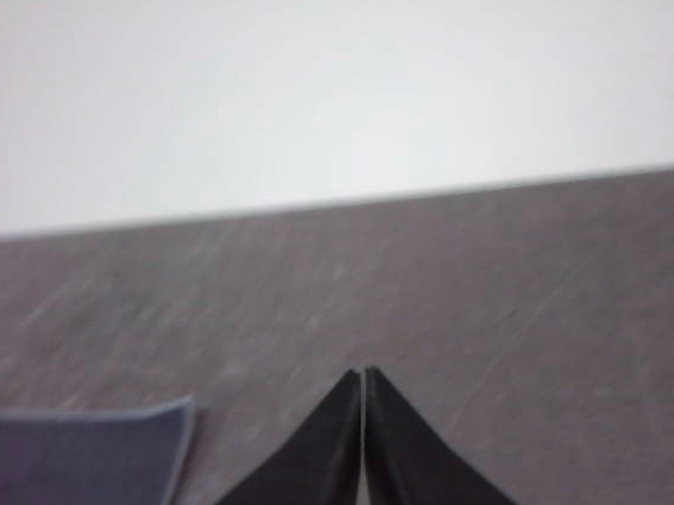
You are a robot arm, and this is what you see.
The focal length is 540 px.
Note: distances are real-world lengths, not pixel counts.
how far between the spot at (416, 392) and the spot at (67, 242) 59.0 centimeters.
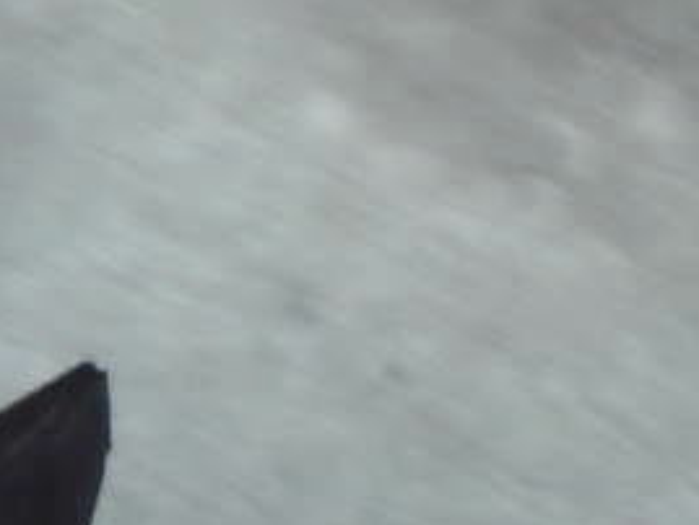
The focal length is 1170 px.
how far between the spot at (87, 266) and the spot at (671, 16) 13.2 centimeters.
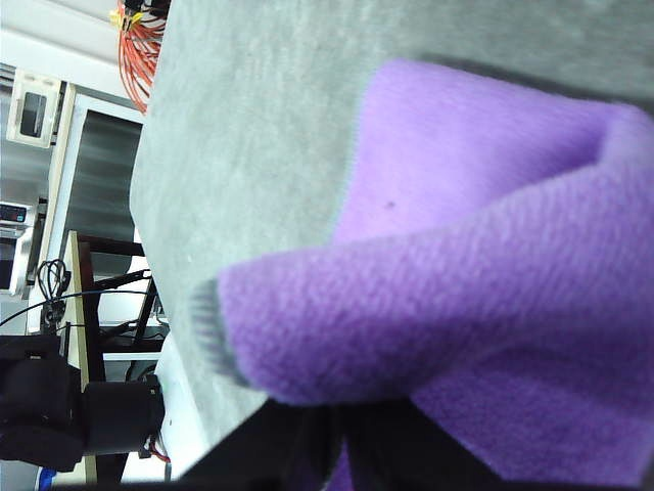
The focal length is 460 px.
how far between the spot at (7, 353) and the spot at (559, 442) 40.8 centimeters.
